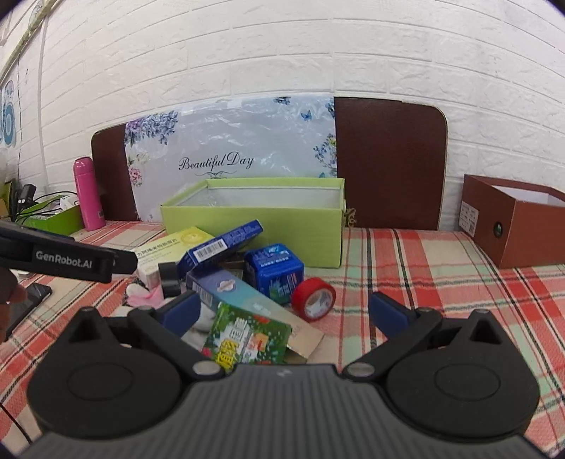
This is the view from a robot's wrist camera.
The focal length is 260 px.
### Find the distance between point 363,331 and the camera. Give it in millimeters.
247mm.

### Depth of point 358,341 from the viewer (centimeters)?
Its depth is about 23.5cm.

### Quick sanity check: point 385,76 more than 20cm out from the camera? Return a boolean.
true

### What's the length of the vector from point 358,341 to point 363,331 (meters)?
0.015m

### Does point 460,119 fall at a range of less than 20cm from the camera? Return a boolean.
false

